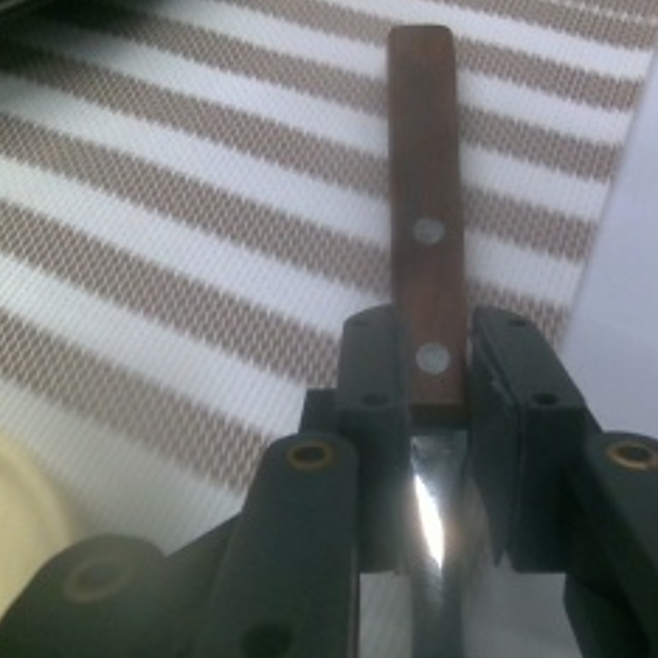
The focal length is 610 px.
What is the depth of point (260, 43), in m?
0.158
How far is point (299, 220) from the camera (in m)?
0.132
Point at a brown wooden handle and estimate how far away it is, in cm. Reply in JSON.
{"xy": [423, 91], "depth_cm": 12.5}
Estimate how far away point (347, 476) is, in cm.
6.5
